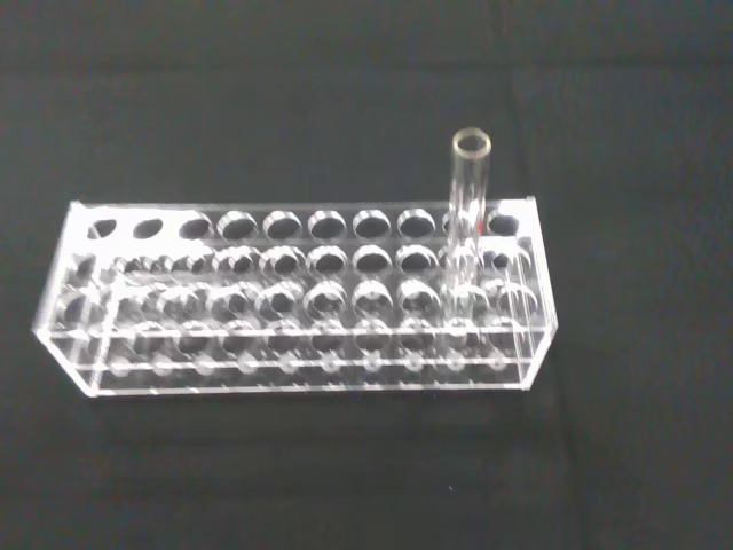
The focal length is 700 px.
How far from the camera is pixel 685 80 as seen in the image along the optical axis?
539 millimetres

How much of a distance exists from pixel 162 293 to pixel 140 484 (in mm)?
101

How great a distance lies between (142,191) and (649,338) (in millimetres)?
339

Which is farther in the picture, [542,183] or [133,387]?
[542,183]

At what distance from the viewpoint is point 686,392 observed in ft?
1.300

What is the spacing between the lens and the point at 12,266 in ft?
1.460

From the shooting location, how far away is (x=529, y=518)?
1.174 ft

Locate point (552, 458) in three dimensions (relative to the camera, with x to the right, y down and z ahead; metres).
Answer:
(0.097, 0.098, 0.375)

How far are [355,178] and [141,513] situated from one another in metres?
0.251

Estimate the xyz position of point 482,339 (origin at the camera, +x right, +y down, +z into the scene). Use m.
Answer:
(0.061, 0.035, 0.380)

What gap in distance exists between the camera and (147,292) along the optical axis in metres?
0.385

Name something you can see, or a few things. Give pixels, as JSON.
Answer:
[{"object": "clear plastic test tube rack", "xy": [298, 300]}]

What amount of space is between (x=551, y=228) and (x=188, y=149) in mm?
258

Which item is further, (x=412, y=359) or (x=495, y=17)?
(x=495, y=17)

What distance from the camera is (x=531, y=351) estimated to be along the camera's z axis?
36.8 cm

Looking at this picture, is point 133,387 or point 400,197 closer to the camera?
point 133,387

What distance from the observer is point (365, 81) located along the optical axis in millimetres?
540

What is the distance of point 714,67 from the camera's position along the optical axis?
549 mm
